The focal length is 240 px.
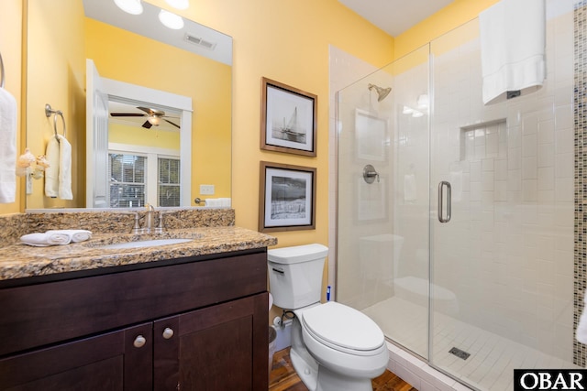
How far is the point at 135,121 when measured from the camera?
124 cm

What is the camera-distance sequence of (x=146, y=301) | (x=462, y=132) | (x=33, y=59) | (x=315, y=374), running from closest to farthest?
(x=146, y=301)
(x=33, y=59)
(x=315, y=374)
(x=462, y=132)

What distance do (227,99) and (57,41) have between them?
0.78 m

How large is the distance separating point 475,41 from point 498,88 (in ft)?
2.30

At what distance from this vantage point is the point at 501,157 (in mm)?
1649

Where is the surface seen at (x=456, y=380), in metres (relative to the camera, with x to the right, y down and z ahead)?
(0.89, 1.01, 1.31)

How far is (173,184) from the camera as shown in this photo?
1.32m

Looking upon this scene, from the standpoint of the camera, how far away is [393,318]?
1.87m

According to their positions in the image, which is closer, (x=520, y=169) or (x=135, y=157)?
(x=135, y=157)

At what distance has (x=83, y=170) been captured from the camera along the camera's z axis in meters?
1.13

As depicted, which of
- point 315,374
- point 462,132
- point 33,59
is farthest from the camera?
point 462,132

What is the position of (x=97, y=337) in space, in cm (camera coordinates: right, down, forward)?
(-56, 40, 68)

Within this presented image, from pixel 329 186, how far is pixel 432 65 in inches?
47.5

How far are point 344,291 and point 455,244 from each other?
3.11ft

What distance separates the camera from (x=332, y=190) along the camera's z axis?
1984 millimetres

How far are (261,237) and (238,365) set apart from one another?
49 cm

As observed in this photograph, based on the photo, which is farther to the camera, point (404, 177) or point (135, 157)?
point (404, 177)

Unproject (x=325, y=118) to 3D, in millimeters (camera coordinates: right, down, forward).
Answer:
(256, -623, 1931)

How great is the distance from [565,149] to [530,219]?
44 cm

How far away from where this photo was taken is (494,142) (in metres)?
1.68

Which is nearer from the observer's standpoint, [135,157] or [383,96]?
[135,157]

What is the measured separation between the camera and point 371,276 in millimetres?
2033

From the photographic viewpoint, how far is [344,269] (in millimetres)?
2031
